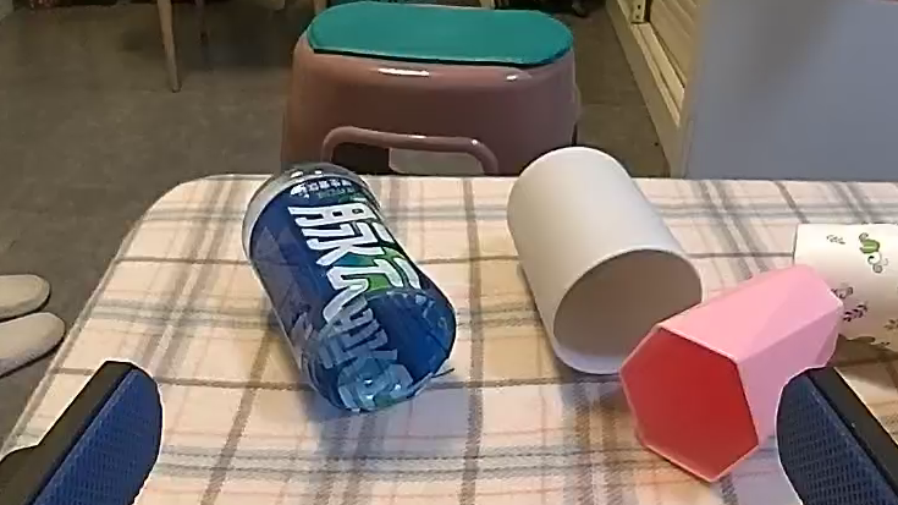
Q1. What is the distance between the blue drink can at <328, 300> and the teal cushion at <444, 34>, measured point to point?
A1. about 0.616 m

